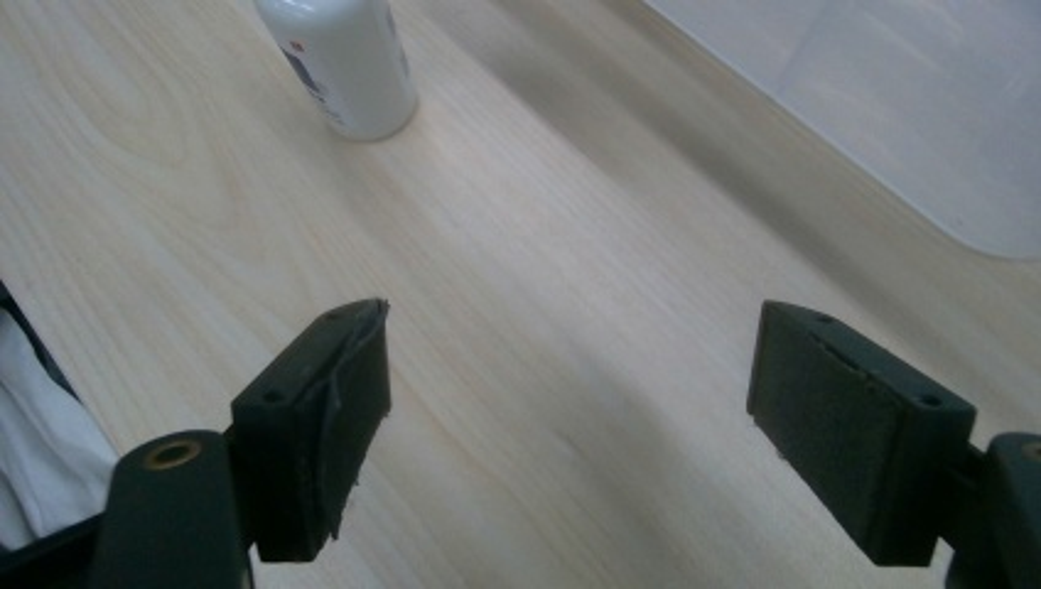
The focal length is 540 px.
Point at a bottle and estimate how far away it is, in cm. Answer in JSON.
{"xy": [344, 55], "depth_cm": 13.5}
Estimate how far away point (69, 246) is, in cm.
16.1
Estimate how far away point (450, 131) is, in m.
0.169
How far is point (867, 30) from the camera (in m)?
0.176
